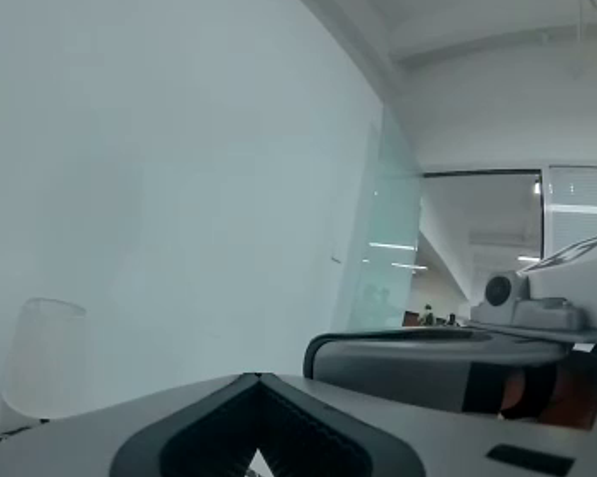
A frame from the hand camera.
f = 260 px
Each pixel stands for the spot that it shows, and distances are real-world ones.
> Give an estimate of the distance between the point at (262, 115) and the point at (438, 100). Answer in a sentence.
I get 75.6 in.
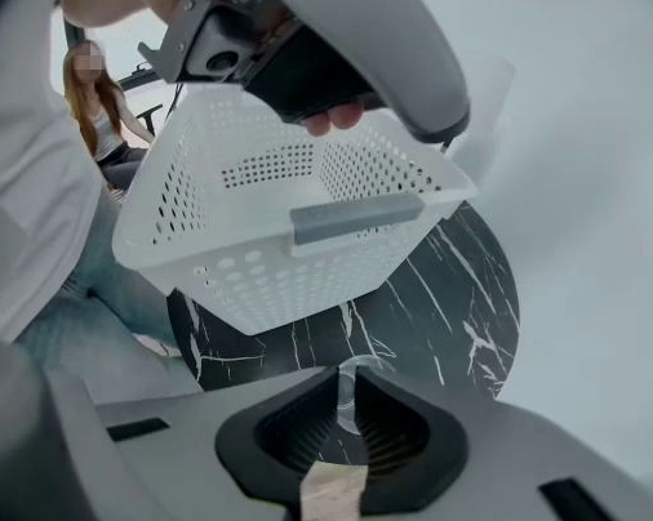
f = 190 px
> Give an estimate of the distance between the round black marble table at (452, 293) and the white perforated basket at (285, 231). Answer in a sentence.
I get 14.4 in.
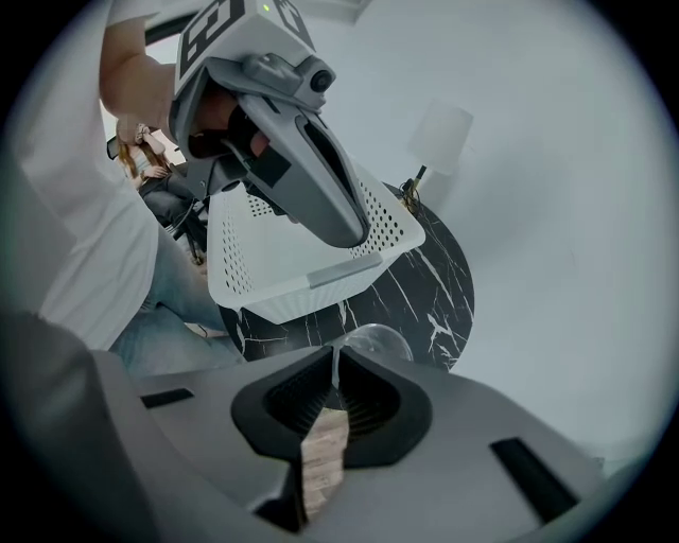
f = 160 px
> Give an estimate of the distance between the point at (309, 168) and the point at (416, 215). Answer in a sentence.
I get 22.7 in.
